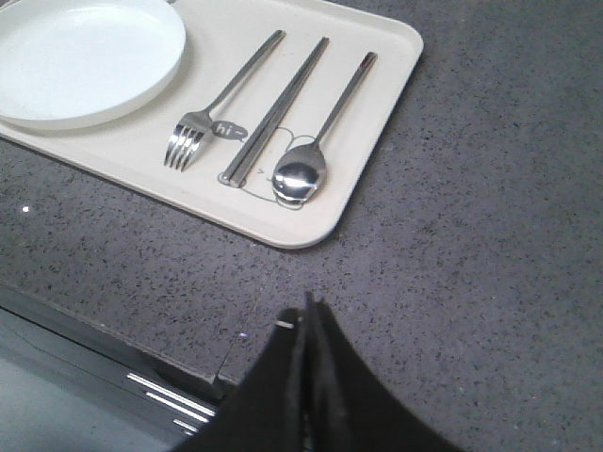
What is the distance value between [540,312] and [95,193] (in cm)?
30.3

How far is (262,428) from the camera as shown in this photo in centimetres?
6.6

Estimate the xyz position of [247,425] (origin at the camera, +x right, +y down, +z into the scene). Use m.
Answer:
(-0.007, 0.030, 0.067)

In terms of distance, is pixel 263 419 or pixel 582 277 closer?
pixel 263 419

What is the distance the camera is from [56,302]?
284 millimetres

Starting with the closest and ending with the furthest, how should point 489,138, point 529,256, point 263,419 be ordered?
point 263,419 → point 529,256 → point 489,138

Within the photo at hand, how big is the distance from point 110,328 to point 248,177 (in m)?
0.137

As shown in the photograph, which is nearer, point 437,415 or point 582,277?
point 437,415

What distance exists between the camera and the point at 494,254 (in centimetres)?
30.7

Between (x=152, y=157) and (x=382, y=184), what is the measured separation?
0.173 m

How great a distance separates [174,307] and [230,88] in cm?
19.2

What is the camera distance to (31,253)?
0.302 metres

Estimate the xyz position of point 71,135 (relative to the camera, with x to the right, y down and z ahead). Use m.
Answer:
(-0.174, -0.061, 0.359)

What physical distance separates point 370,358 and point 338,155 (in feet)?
0.509

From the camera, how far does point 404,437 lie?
0.063m

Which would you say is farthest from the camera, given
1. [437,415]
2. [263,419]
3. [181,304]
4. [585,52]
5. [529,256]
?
[585,52]

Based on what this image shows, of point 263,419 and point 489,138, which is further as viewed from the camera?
point 489,138

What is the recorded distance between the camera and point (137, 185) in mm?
329

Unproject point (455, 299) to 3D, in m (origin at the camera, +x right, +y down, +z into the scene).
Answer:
(0.097, 0.053, 0.289)

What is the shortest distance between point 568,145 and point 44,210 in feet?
1.282

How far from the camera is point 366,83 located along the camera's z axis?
0.402 m

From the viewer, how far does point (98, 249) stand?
30.5 cm

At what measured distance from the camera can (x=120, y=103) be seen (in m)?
0.357
